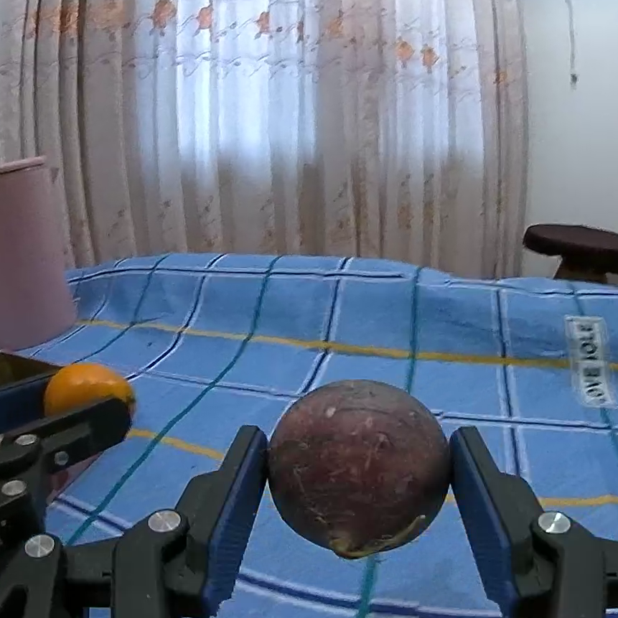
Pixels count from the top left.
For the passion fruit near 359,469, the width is 1.8 inches.
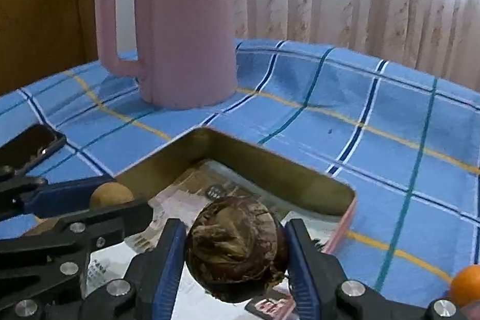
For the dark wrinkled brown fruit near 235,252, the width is 1.4 inches.
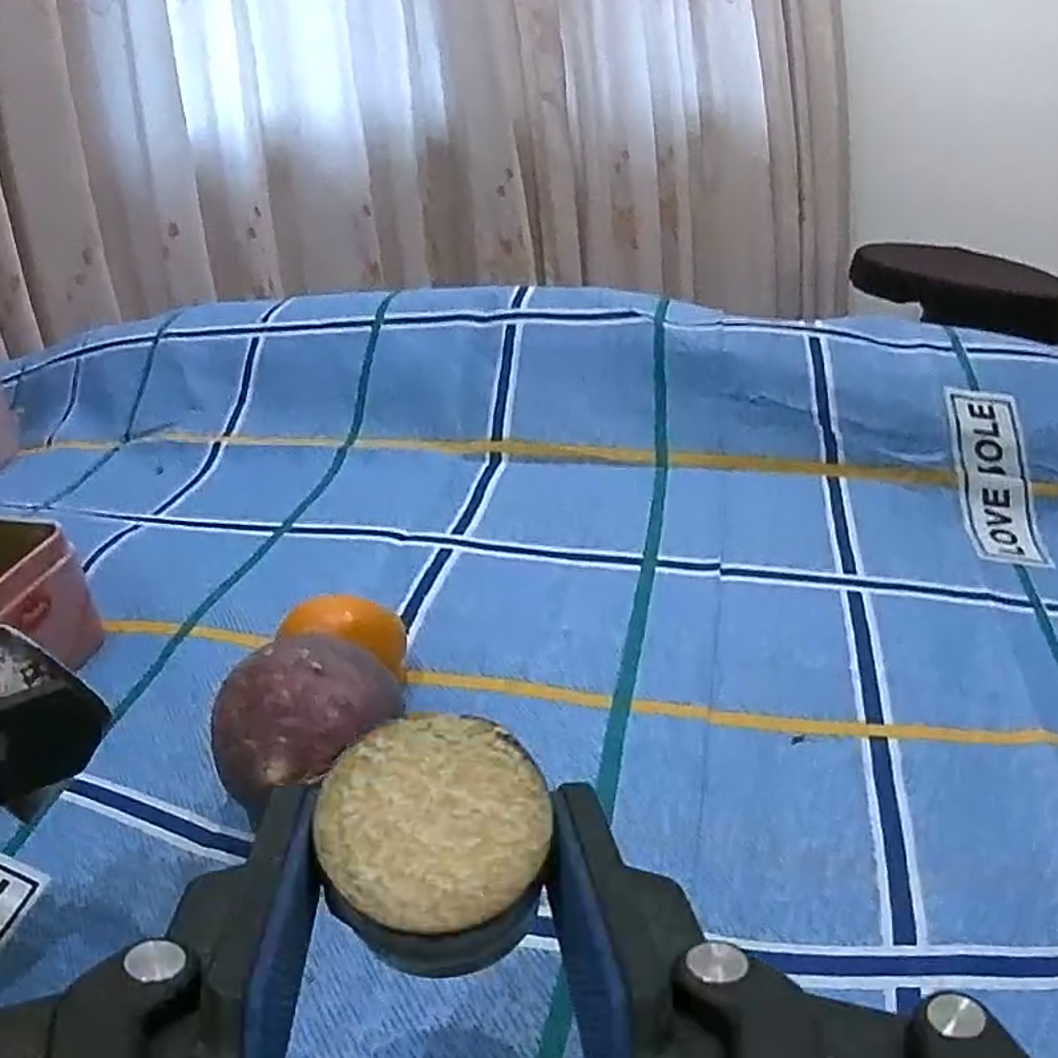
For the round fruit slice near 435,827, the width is 1.3 inches.
